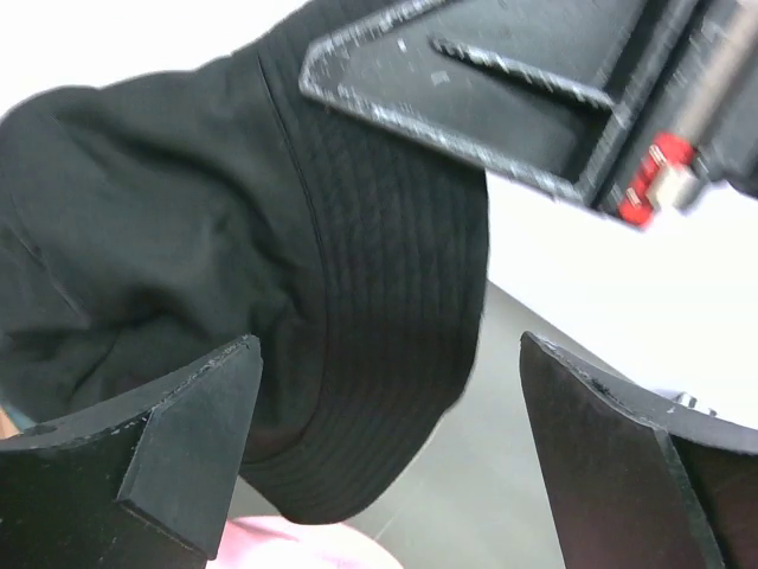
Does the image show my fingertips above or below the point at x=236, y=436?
The fingertips appear above the point at x=236, y=436 in the image.
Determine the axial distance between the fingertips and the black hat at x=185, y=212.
Around 1.4 in forward.
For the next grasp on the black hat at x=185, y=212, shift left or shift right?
Confirmed: left.
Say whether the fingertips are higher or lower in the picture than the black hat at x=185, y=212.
The fingertips are lower in the picture.
